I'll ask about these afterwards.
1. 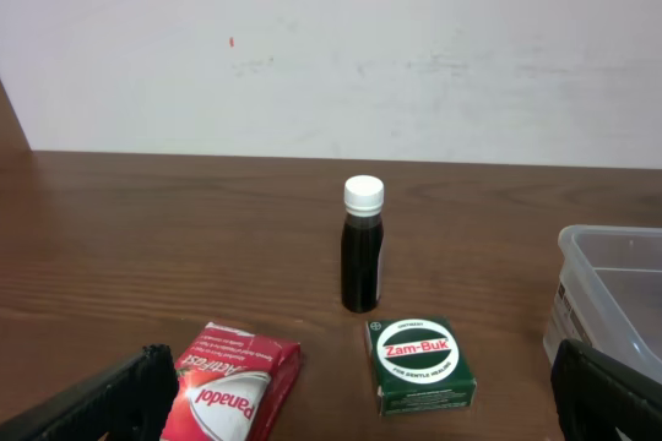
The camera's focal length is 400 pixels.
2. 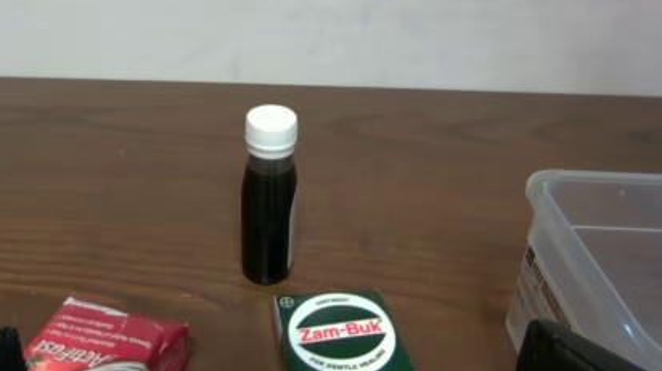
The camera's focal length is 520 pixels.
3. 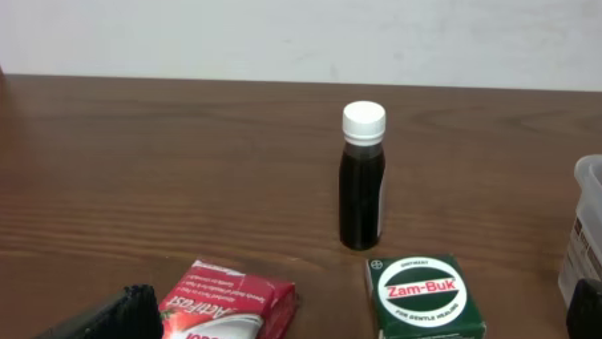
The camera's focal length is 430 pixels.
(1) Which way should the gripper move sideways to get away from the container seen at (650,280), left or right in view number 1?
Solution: left
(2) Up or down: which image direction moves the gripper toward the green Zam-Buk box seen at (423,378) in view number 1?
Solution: down
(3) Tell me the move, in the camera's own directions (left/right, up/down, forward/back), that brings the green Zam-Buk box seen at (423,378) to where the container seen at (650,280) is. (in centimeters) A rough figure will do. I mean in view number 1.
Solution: right 17, up 6, forward 3
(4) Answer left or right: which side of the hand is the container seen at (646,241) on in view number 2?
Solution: right
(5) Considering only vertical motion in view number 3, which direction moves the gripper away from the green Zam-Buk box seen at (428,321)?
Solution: up
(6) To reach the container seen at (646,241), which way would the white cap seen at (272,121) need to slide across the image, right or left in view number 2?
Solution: right
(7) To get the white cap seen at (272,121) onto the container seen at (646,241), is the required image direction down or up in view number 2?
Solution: down
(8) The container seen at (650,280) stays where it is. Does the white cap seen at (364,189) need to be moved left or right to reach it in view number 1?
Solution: right
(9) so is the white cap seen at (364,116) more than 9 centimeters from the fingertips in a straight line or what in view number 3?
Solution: yes
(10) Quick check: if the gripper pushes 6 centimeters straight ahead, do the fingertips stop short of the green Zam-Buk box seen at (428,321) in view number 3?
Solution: yes
